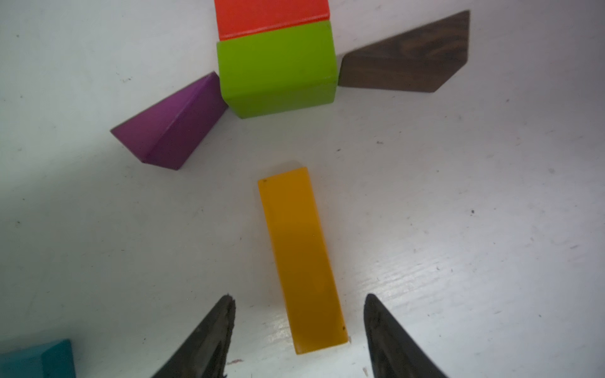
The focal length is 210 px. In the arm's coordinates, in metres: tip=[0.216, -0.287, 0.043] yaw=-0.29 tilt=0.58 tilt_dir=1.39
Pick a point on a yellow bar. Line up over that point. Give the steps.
Yellow bar: pixel (301, 258)
Spot straight below the gripper: (302, 290)
Error right in the image ~ 0.000 m
Error up in the image ~ 0.016 m
Image right, in the arm's axes = (cos(yaw), sin(yaw)) = (cos(-0.29), sin(-0.29)) = (0.958, -0.286)
Image up, in the arm's axes = (-sin(yaw), cos(yaw)) = (0.286, 0.958)
Move = error right * image right + error up * image up = 0.000 * (0.958, -0.286) + 0.016 * (0.286, 0.958) = (0.005, 0.015) m
New position = tip + move = (0.216, -0.287) + (0.005, 0.015) = (0.221, -0.272) m
Length of the move = sqrt(0.005**2 + 0.015**2) = 0.016 m
Lined up before moving (within 0.02 m)? 0.016 < 0.02, so yes
